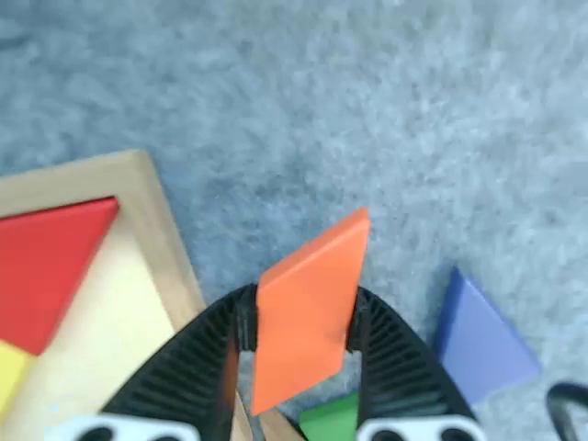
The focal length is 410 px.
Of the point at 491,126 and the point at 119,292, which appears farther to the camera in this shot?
the point at 119,292

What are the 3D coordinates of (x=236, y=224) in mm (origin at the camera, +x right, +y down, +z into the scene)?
(-21, 1, 129)

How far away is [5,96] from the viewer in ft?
0.38

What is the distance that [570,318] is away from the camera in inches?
5.46

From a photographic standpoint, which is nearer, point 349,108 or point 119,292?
point 349,108

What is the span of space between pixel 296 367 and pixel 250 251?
3.8 centimetres

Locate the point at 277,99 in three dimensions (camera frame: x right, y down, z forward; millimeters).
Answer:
(-7, -33, 113)

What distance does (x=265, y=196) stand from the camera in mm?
125

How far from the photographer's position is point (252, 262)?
13.4cm

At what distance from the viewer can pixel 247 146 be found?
0.389ft

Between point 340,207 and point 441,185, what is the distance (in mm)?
30

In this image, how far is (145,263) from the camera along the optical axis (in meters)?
0.13

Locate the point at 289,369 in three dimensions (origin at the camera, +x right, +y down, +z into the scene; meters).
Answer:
(-0.005, 0.046, 0.127)

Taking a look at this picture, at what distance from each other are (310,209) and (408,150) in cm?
3.3

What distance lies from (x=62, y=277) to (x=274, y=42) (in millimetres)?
94

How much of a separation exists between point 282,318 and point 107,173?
6.3 centimetres

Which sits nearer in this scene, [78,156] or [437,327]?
[78,156]

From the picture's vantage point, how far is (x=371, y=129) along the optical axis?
11.5 centimetres

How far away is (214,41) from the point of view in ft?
0.35

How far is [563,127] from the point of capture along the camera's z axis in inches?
4.47

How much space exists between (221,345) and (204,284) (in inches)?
1.75
